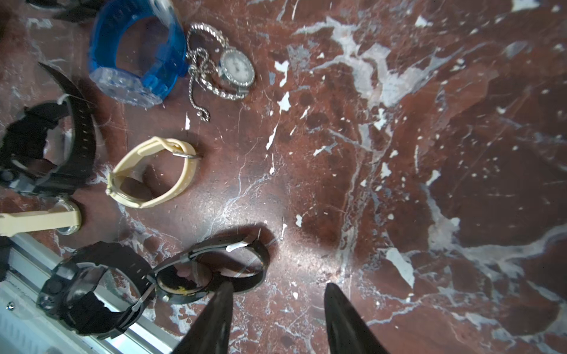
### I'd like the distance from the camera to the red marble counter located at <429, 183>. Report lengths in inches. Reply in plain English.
The camera is separated from the red marble counter located at <429, 183> by 5.0 in.

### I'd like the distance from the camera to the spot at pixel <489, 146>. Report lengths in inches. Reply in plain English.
The camera is separated from the spot at pixel <489, 146> by 4.7 in.

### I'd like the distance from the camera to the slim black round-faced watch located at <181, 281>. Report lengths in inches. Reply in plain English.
The camera is separated from the slim black round-faced watch located at <181, 281> by 5.8 in.

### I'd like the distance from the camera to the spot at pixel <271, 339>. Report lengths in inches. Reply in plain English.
The camera is separated from the spot at pixel <271, 339> by 6.4 in.

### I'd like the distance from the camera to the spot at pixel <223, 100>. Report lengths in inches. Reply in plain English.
The camera is separated from the spot at pixel <223, 100> by 6.2 in.

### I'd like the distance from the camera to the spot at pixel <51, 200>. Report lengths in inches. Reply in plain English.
The camera is separated from the spot at pixel <51, 200> by 8.5 in.

